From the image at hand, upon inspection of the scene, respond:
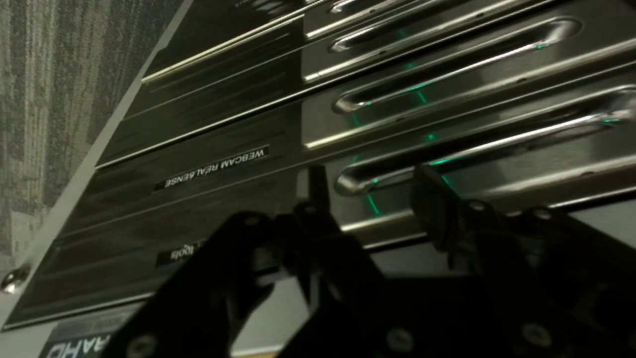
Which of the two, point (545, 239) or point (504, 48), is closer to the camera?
point (545, 239)

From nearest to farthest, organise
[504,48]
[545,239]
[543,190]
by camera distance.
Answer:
[545,239], [543,190], [504,48]

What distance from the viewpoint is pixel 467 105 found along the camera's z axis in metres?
0.18

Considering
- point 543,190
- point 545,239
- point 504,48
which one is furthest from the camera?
point 504,48

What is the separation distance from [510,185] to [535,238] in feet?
0.16

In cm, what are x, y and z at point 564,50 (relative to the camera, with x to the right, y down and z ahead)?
(11.9, -6.3, 17.7)

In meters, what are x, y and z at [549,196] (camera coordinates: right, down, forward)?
(0.090, 0.006, 0.143)

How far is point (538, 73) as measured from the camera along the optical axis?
0.18 metres

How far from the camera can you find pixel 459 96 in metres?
0.19

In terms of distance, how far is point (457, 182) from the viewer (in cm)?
16.2

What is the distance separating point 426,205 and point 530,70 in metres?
0.10

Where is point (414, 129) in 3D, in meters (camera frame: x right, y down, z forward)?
(0.049, -0.027, 0.190)

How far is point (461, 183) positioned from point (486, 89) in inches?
2.22

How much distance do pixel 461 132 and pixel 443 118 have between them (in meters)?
0.01

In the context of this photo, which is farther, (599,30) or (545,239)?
(599,30)

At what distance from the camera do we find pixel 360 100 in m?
0.23

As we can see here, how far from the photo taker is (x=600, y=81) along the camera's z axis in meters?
0.16

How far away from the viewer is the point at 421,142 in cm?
18.4

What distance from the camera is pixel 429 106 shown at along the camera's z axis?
19.5 cm

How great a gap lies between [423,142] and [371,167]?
28 millimetres

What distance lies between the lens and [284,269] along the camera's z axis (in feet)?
0.39

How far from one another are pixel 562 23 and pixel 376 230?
147mm
